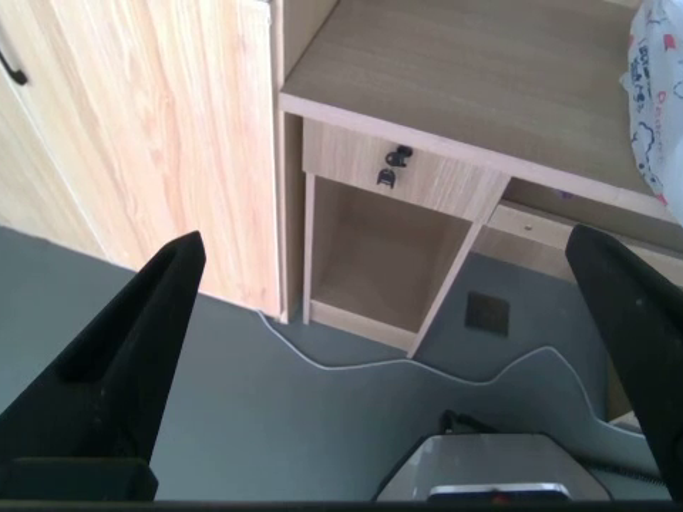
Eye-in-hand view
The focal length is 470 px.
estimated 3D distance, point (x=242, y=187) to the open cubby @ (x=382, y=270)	46.6 centimetres
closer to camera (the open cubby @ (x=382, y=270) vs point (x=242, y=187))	point (x=242, y=187)
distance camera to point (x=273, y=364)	107.8 centimetres
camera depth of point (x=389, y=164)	59.7 centimetres
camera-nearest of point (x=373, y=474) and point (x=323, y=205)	point (x=323, y=205)
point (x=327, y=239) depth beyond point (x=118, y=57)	39.3 centimetres
